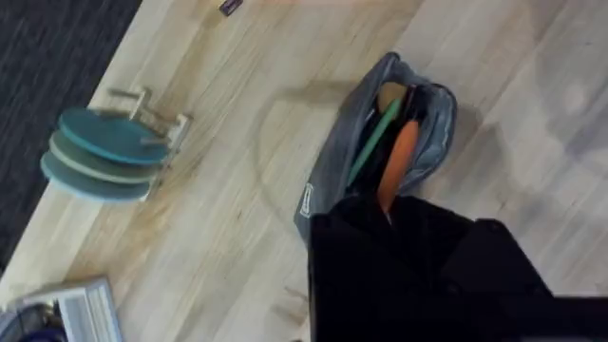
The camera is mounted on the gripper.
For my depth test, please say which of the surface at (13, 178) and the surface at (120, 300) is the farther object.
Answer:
The surface at (13, 178).
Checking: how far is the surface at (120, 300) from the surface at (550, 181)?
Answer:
About 58.1 cm.
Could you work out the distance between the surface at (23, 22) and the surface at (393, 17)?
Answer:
About 167.5 cm.
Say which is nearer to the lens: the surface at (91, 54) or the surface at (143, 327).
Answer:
The surface at (143, 327).
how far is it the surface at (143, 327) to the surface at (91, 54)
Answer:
About 129.9 cm.
